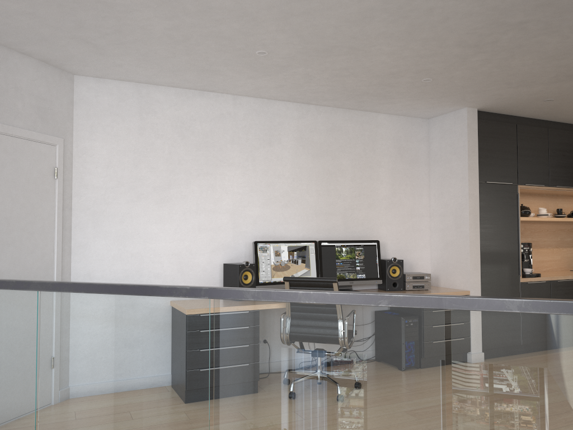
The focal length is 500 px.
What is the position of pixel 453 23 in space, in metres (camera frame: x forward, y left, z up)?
(3.21, -1.08, 1.24)

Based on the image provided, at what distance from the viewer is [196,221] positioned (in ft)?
15.1

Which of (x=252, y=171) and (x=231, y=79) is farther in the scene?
(x=252, y=171)

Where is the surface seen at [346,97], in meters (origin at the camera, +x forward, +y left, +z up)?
(4.92, -0.60, 1.16)

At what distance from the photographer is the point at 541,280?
570 cm

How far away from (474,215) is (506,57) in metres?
1.92

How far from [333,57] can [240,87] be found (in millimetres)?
1081

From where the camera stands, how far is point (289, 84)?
177 inches

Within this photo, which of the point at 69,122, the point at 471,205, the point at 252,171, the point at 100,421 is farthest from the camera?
the point at 471,205

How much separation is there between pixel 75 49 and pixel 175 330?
2435 millimetres

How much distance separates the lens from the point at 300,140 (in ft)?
16.8

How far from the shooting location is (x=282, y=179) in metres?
5.00

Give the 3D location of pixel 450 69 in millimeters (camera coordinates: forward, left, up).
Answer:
(4088, -1348, 1201)

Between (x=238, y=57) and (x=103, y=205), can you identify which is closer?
(x=238, y=57)

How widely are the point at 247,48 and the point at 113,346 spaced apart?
2285 millimetres

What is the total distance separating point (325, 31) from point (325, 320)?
2.10 meters

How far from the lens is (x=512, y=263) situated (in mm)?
5504

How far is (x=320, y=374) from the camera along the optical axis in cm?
205

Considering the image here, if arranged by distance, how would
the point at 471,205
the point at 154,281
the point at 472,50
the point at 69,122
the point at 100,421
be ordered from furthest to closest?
the point at 471,205 → the point at 154,281 → the point at 69,122 → the point at 472,50 → the point at 100,421

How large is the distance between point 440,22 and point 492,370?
89.8 inches

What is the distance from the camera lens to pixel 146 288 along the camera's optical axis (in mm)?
2330

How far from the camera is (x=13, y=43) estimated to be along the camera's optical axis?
353 cm

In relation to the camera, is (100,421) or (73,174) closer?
(100,421)
